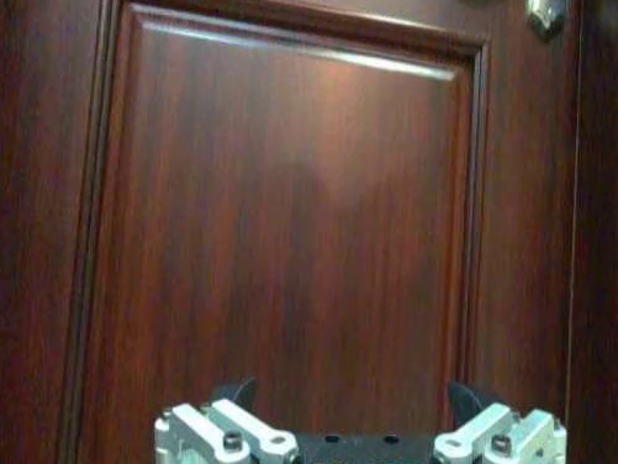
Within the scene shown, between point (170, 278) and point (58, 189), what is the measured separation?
0.445 ft

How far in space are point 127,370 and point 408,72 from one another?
40.4cm

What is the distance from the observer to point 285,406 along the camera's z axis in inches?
17.37

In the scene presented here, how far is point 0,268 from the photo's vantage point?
17.03 inches

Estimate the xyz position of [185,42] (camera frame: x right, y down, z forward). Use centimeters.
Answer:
(-13.7, -15.9, 47.0)

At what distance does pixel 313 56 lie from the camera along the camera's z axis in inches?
18.70

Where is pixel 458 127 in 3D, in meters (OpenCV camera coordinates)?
(0.179, -0.093, 0.475)

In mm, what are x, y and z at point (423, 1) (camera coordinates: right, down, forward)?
(138, -206, 483)

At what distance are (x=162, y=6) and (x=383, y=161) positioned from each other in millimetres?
281

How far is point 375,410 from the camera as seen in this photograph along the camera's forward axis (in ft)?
1.459

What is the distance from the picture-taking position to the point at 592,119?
44.7 centimetres

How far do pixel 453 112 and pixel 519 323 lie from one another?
0.203 meters

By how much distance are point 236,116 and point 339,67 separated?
12.7 centimetres

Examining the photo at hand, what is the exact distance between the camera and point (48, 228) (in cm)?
44.1

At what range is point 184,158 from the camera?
459 mm

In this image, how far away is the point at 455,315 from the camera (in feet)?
1.499

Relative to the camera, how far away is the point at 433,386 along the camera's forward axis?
17.65 inches

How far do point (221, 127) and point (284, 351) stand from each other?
0.200 meters
